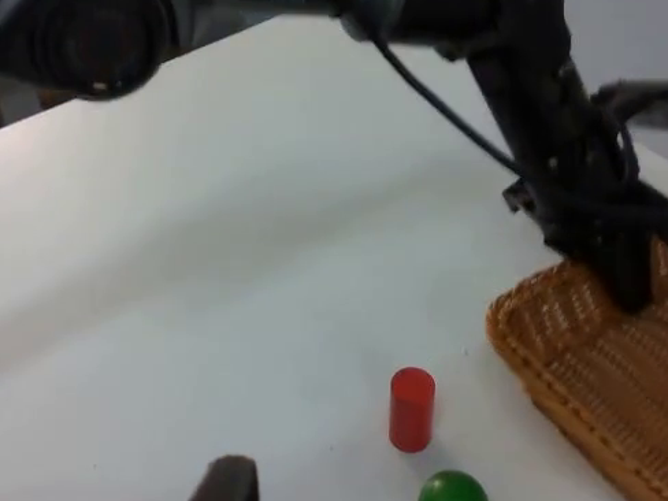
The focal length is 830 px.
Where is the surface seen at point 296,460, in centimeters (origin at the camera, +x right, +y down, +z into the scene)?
(-2.6, 14.5, 56.7)

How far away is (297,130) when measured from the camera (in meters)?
0.845

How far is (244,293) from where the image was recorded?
68.3 cm

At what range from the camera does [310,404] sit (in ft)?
1.972

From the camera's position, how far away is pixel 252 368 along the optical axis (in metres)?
0.626

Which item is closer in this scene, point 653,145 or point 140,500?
point 140,500

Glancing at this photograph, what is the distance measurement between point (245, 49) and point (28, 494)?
577 mm

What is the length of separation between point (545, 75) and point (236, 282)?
302mm

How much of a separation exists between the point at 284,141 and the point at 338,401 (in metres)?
0.321

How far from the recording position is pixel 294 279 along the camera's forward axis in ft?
2.276

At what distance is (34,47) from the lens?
370mm

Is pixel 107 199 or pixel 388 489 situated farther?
pixel 107 199

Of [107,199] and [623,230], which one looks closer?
[623,230]

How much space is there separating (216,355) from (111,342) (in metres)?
0.086

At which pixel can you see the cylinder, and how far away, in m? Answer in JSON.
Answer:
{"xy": [412, 409], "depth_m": 0.541}

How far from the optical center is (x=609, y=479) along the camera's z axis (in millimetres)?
540

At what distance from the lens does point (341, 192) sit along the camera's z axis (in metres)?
0.774

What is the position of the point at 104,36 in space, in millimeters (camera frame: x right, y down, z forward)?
(-105, -98, 384)
